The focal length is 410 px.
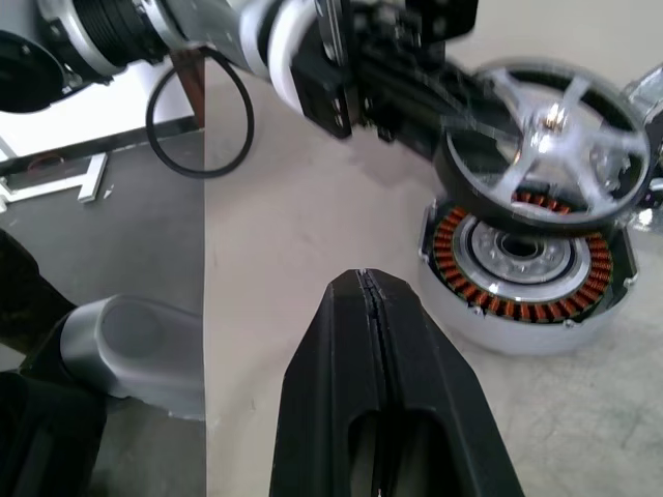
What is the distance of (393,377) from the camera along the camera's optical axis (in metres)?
0.06

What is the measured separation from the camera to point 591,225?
0.15m

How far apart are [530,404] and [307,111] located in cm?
16.3

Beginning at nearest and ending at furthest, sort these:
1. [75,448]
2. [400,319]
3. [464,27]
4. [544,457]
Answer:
1. [400,319]
2. [544,457]
3. [464,27]
4. [75,448]

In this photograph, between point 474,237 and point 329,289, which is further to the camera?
point 474,237

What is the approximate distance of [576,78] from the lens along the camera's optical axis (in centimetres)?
16.1

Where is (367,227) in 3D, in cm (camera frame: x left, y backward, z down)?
(-2.4, -23.8, -1.2)

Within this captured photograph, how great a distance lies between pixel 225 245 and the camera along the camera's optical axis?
0.24m

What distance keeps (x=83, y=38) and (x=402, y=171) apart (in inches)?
8.07

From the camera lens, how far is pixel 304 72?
17.5 cm

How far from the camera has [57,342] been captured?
33.9 centimetres

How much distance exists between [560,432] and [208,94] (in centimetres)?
34.6

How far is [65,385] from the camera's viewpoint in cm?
31.1

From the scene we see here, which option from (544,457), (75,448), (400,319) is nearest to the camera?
(400,319)

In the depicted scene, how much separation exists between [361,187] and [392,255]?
5.7 cm

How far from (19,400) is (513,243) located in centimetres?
31.2

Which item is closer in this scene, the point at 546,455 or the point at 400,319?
the point at 400,319

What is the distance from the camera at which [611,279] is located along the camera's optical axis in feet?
0.56

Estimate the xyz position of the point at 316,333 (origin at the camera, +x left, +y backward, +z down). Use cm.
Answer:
(0.2, -7.3, 1.5)

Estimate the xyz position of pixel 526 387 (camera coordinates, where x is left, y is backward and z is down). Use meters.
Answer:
(-0.084, -0.170, 0.059)

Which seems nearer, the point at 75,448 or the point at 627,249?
the point at 627,249

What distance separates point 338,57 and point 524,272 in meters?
0.12

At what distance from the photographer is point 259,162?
0.954 feet
